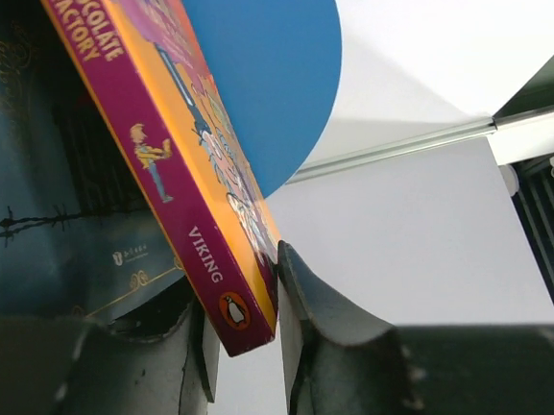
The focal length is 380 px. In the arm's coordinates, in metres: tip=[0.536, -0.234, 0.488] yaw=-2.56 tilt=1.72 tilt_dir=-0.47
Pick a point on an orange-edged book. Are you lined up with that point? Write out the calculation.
Orange-edged book: pixel (124, 26)
Spot straight below the gripper: (249, 252)
Error right in the picture ≈ -0.082 m
Error up in the picture ≈ -0.046 m (measured parallel to the ground, though from here the point appears above the landing spot)
Picture right, in the arm's axes = (cos(yaw), sin(yaw)) = (cos(-2.56), sin(-2.56)) = (-0.836, -0.549)
Picture up, in the arm's axes = (-sin(yaw), cos(yaw)) = (0.549, -0.836)
Move = error right * picture right + error up * picture up = -0.082 * (-0.836, -0.549) + (-0.046) * (0.549, -0.836) = (0.043, 0.083) m
Target = tip + move = (0.536, -0.234) + (0.043, 0.083) = (0.579, -0.151) m
Distance to move = sqrt(0.043^2 + 0.083^2) = 0.093 m
Lined up (within 0.02 m)? 0.093 >= 0.02, so no
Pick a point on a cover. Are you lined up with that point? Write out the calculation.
Cover: pixel (51, 232)
Spot straight below the gripper: (249, 252)
Error right in the picture ≈ -0.041 m
Error up in the picture ≈ -0.037 m (measured parallel to the ground, though from here the point appears above the landing spot)
Picture right, in the arm's axes = (cos(yaw), sin(yaw)) = (cos(-2.56), sin(-2.56)) = (-0.836, -0.549)
Picture up, in the arm's axes = (-sin(yaw), cos(yaw)) = (0.549, -0.836)
Move = error right * picture right + error up * picture up = -0.041 * (-0.836, -0.549) + (-0.037) * (0.549, -0.836) = (0.014, 0.053) m
Target = tip + move = (0.536, -0.234) + (0.014, 0.053) = (0.550, -0.181) m
Distance to move = sqrt(0.014^2 + 0.053^2) = 0.055 m
Lined up (within 0.02 m)? 0.055 >= 0.02, so no
